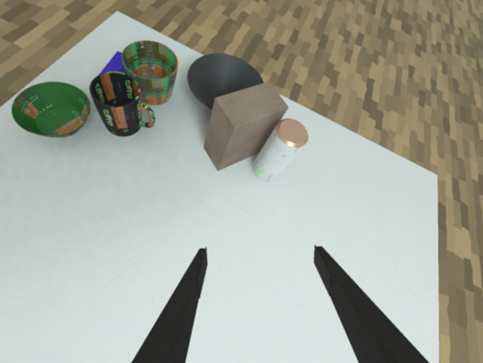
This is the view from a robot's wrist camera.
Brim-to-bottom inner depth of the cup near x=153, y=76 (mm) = 72
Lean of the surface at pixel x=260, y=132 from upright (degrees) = 0
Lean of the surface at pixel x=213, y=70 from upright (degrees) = 36
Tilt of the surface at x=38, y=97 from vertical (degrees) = 30
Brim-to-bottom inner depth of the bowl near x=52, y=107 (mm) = 32
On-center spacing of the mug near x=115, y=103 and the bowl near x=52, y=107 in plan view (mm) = 97
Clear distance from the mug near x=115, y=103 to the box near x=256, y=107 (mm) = 89
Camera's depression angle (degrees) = 61
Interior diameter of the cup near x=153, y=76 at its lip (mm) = 90
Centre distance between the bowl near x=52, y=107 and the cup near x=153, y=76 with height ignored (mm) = 171
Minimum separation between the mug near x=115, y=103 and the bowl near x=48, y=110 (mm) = 9
